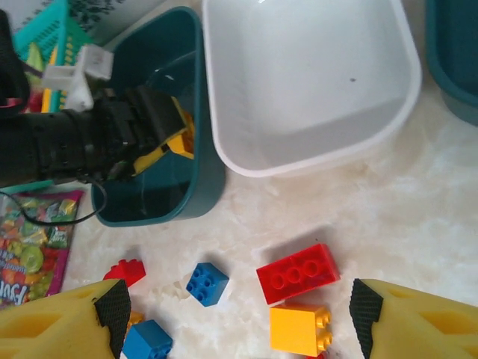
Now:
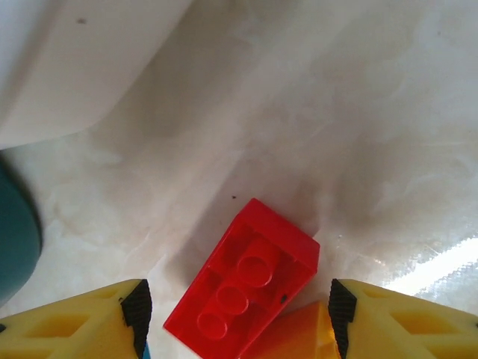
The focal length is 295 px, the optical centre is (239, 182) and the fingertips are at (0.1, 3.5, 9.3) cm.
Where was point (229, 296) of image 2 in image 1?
[293, 273]
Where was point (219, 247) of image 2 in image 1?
[299, 252]
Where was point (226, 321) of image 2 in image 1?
[285, 283]
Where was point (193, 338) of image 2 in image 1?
[265, 282]
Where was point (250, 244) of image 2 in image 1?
[315, 258]
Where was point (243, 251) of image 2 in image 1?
[310, 259]
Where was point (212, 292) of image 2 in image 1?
[286, 268]
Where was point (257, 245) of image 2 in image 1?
[317, 260]
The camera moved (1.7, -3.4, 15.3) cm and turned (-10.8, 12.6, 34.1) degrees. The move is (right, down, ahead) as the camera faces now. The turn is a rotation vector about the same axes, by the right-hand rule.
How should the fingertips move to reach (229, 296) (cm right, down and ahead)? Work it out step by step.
In image 1: (293, 273)
Lens distortion: small
Without the rotation = (293, 273) rotated by (10.8, -12.6, -34.1) degrees = (254, 191)
Parallax in y = 191 - 296 = -105 px
Pixels from centre = 191 - 182 = 9 px
Depth = (focal length · move down - pixels from centre · move ahead) / parallax = (295 · (-3.4) - 9 · 15.3) / (-105) = (-1003 - 137.7) / (-105) = -1140.7 / (-105) = 10.9 cm
Right of the camera = (x - centre x) · depth / focal length = (229 - 239) · 10.9 / 295 = -0.4 cm
Down from the camera = (y - centre y) · depth / focal length = (296 - 182) · 10.9 / 295 = 4.2 cm
From the fingertips = (right, down, depth) - fingertips = (-0.4, 4.2, 10.9) - (0.1, 3.5, 9.3) = (-0.5, 0.7, 1.6) cm
Between the fingers? maybe
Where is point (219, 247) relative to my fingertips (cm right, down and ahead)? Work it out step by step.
In image 1: (299, 252)
Lens distortion: small
Without the rotation = (299, 252) rotated by (10.8, -12.6, -34.1) degrees = (248, 172)
Parallax in y = 172 - 247 = -75 px
Pixels from centre = 172 - 182 = -10 px
Depth = (focal length · move down - pixels from centre · move ahead) / parallax = (295 · (-3.4) - (-10) · 15.3) / (-75) = (-1003 - (-153)) / (-75) = -850 / (-75) = 11.3 cm
Right of the camera = (x - centre x) · depth / focal length = (219 - 239) · 11.3 / 295 = -0.8 cm
Down from the camera = (y - centre y) · depth / focal length = (247 - 182) · 11.3 / 295 = 2.5 cm
From the fingertips = (right, down, depth) - fingertips = (-0.8, 2.5, 11.3) - (0.1, 3.5, 9.3) = (-0.9, -1.0, 2.0) cm
Between the fingers? no
